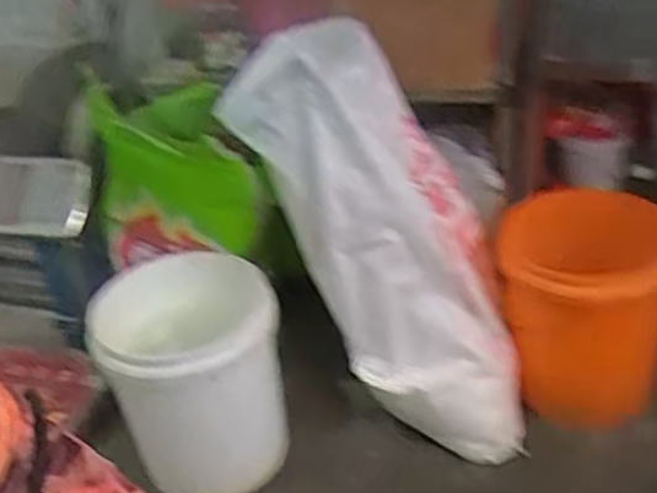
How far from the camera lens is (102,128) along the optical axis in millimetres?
1406

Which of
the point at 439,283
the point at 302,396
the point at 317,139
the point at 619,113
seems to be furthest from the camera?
the point at 619,113

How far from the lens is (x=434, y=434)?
153.8 centimetres

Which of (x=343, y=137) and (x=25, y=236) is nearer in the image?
(x=343, y=137)

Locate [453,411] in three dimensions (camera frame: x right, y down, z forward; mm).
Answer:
(224, 295, 1500)

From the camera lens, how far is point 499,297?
1686mm

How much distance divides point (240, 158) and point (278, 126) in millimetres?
100

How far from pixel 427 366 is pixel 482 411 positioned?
124 millimetres

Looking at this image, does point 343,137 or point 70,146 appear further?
point 70,146

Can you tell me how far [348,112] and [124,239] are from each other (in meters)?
0.54

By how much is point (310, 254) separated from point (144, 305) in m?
0.35

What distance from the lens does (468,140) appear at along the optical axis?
5.444 feet

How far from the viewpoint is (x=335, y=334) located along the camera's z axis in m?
1.53

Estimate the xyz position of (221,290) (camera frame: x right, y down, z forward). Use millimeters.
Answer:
(-187, 76, 1480)

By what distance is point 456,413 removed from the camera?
149.9cm

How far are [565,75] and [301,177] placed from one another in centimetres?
53.8

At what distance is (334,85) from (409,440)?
707mm

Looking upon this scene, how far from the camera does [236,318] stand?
1467 mm

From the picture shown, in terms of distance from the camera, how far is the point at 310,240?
4.707 ft

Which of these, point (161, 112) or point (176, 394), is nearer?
point (176, 394)

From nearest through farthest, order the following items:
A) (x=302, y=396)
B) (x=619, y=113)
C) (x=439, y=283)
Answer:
(x=439, y=283) < (x=302, y=396) < (x=619, y=113)

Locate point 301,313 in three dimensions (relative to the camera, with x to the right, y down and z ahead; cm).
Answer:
(-4.9, 12.2, 153.6)

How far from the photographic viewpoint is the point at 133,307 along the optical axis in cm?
160.0
